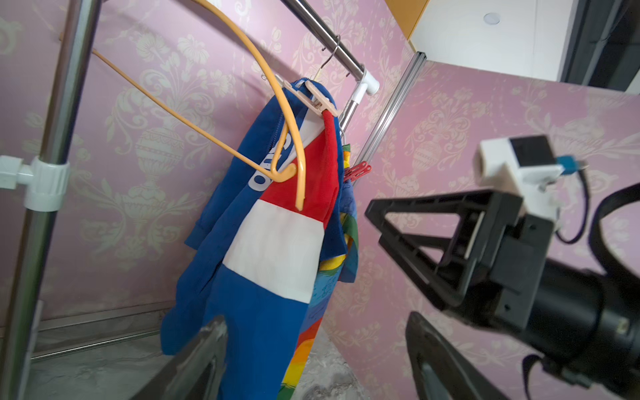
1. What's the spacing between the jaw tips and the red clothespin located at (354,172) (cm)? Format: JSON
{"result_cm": 29.7}
